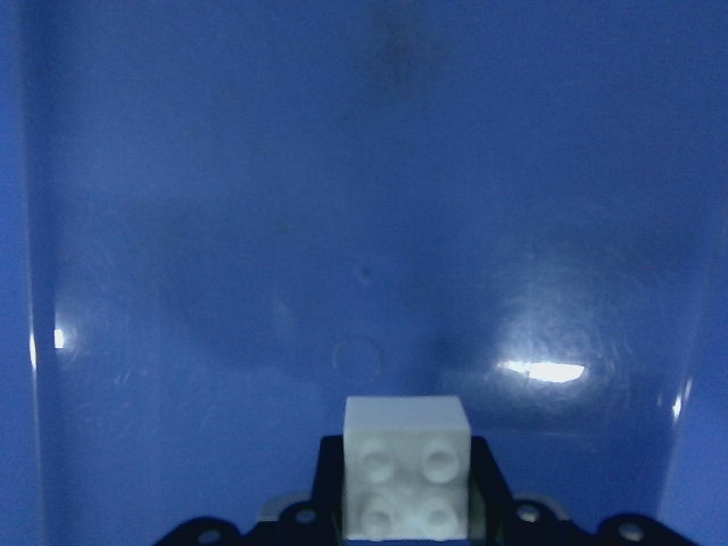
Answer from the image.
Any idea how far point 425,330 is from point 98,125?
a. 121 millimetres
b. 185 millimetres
a.

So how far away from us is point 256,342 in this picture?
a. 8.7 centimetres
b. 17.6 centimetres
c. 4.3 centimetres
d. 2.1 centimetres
b.

